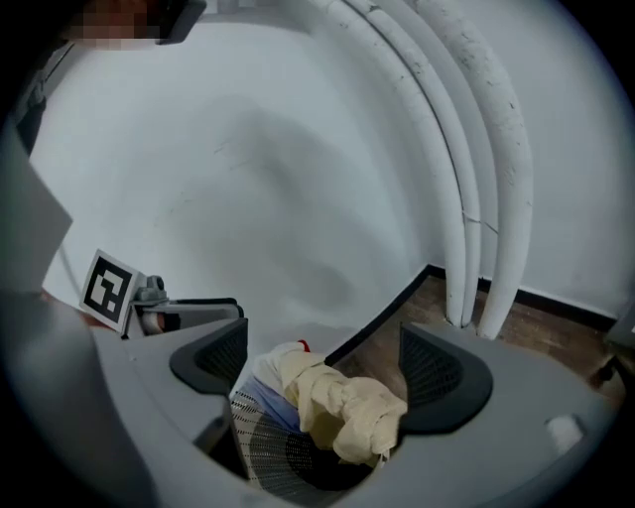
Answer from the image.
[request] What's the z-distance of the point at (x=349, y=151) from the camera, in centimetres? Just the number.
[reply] 51.8
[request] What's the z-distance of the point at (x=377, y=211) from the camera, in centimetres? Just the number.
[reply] 60.8
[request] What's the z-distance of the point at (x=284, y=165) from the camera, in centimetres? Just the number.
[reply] 44.5
